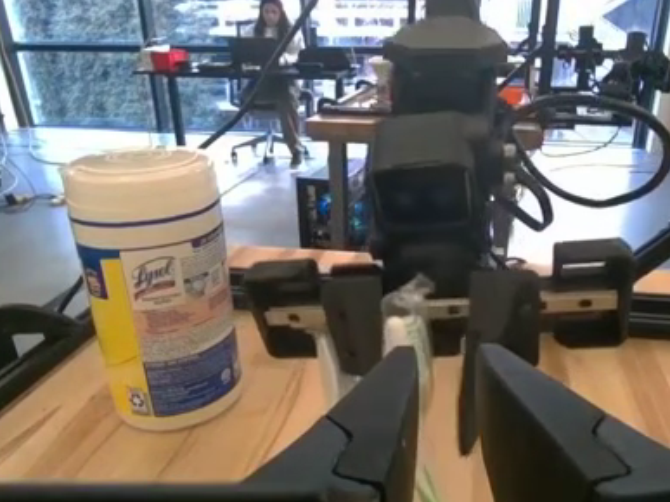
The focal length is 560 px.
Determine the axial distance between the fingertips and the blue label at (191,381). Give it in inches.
About 11.6 inches
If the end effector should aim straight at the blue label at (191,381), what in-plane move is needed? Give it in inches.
7.0 inches left, 7.2 inches down
